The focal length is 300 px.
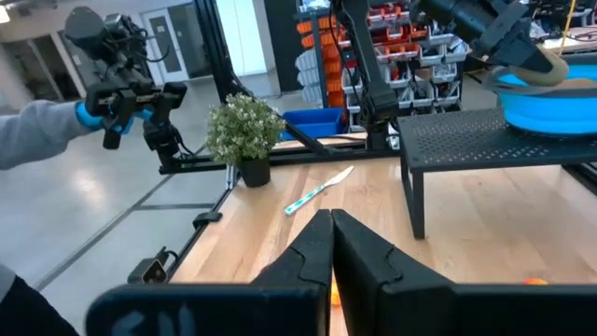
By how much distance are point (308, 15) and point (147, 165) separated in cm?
238.5

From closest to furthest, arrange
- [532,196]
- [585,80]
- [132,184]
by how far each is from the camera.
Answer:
[585,80], [532,196], [132,184]

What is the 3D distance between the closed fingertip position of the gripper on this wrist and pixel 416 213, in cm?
39.3

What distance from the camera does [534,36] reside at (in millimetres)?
1987

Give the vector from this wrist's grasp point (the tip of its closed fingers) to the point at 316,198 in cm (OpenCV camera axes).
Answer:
(2.6, 4.3, 54.1)

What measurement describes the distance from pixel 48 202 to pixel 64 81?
91.60 inches

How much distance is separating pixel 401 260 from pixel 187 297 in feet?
0.157

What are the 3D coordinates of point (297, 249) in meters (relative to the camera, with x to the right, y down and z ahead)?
(-0.001, 0.019, 0.072)

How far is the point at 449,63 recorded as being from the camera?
6.798 feet

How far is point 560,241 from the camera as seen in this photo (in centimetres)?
43.3

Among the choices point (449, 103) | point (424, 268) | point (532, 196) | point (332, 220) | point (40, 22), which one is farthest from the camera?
point (40, 22)

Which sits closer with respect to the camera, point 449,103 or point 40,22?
point 449,103

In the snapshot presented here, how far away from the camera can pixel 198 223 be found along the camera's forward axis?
0.638 metres

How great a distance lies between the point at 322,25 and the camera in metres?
2.564

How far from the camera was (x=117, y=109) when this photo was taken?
478mm

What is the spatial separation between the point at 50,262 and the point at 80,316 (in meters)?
0.770

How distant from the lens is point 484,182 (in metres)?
0.596

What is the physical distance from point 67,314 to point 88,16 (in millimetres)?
1810

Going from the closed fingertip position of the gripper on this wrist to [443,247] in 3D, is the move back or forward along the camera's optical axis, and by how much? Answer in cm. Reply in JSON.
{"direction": "forward", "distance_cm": 35.2}

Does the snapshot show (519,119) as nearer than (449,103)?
Yes

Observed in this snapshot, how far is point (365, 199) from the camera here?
615 millimetres

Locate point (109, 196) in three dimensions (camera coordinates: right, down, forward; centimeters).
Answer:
(-183.2, 25.7, 287.2)

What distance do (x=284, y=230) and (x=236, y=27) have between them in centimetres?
504.3

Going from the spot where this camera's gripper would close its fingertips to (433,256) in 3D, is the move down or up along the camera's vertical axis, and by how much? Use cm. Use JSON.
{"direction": "down", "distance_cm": 11.1}

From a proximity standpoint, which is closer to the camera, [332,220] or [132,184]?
[332,220]

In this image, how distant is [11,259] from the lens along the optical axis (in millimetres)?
2196

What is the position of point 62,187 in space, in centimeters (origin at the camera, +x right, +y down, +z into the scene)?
(-261.6, 19.2, 328.3)
